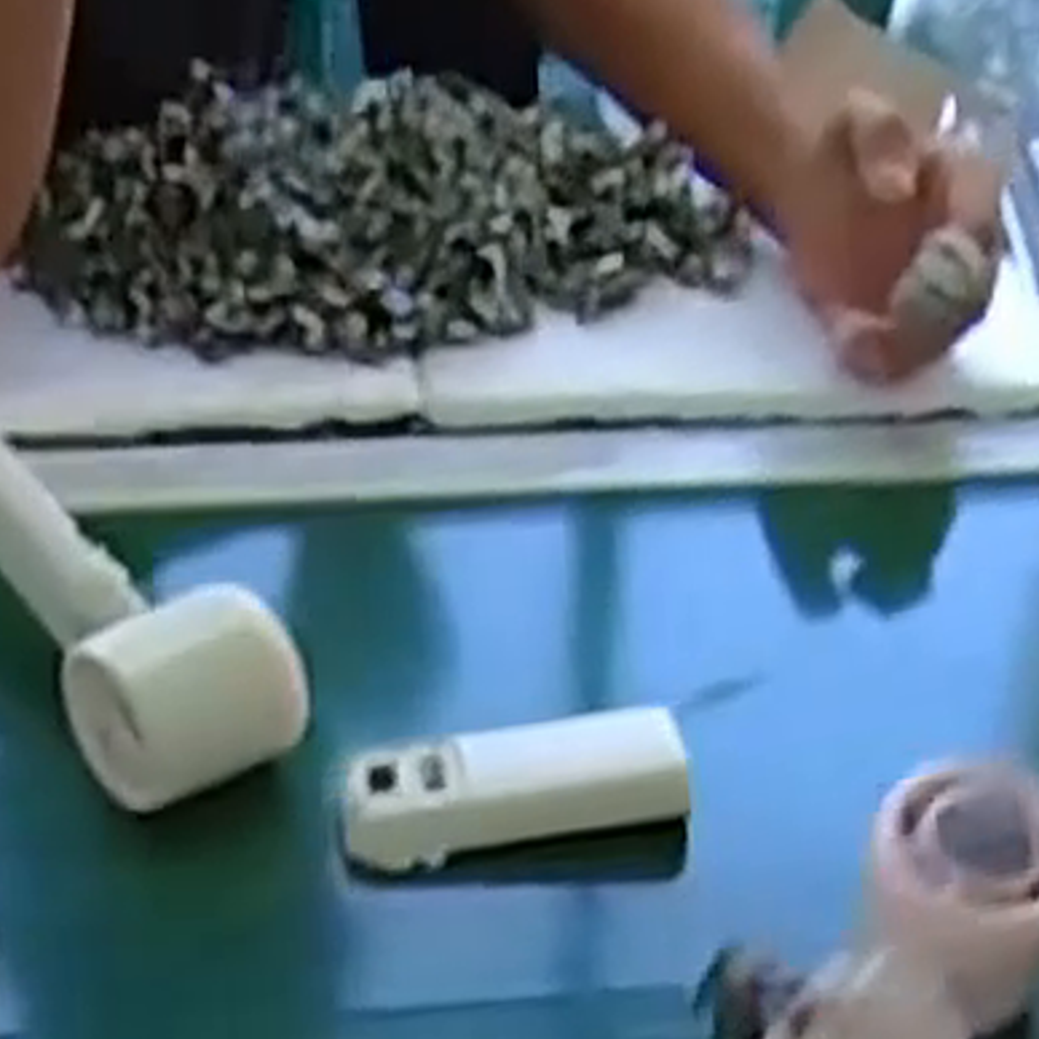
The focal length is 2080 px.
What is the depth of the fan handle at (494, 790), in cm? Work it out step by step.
Opposite edges: (340, 823), (688, 753)
True size ≈ 10.7 cm
Size in pixels = √((688 - 340)² + (823 - 753)²) = 355 px
Distance = focal length · true size / size in pixels = 2080 · 10.7 / 355 = 62.7 cm
